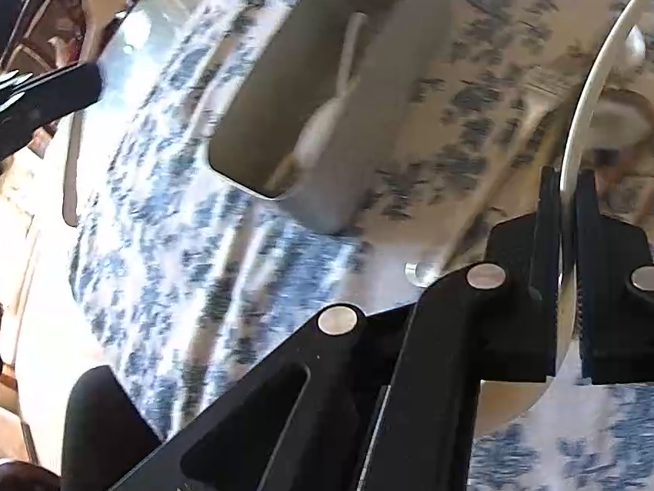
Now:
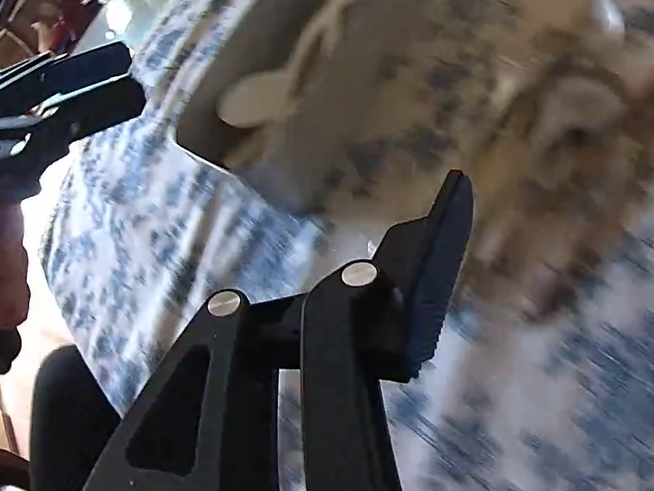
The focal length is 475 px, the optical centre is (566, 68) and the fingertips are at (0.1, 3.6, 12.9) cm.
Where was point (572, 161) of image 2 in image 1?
[599, 182]
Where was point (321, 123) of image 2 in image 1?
[354, 145]
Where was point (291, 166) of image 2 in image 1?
[327, 187]
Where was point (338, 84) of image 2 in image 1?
[369, 106]
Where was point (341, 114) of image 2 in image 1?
[372, 136]
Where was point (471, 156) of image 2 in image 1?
[502, 178]
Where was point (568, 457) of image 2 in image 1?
[602, 463]
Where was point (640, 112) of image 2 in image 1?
out of view
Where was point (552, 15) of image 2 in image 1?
[575, 36]
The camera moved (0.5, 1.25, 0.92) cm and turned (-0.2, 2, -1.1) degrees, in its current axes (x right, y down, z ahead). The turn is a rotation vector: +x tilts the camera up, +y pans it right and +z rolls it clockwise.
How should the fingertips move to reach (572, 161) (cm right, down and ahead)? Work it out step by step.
In image 1: (599, 182)
Lens distortion: small
Corrected for the turn = (599, 182) rotated by (0.2, -2, 1.1) degrees = (580, 181)
Shift in y = 181 - 161 = 20 px
Pixels from centre = 181 - 68 = 113 px
Depth = (focal length * move down - pixels from centre * move ahead) / shift = (475 * 1.25 - 113 * 0.92) / 20 = (593.75 - 103.96) / 20 = 489.79 / 20 = 24.5 cm
Right of the camera = (x - centre x) * depth / focal length = (572 - 566) * 24.5 / 475 = 0.3 cm
Down from the camera = (y - centre y) * depth / focal length = (161 - 68) * 24.5 / 475 = 4.8 cm
Offset = (right, down, depth) - fingertips = (0.3, 4.8, 24.5) - (0.1, 3.6, 12.9) = (0.2, 1.2, 11.6) cm
Between the fingers? no
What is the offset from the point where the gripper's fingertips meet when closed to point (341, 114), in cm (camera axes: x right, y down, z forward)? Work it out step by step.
In image 1: (372, 136)
Lens distortion: too large to triangulate
Depth by eye ≈ 27.0 cm
Right of the camera ≈ -14.0 cm
Down from the camera ≈ 2.8 cm
Offset = (right, down, depth) - fingertips = (-14.0, 2.8, 27.0) - (0.1, 3.6, 12.9) = (-14.1, -0.8, 14.1) cm
Between the fingers? no
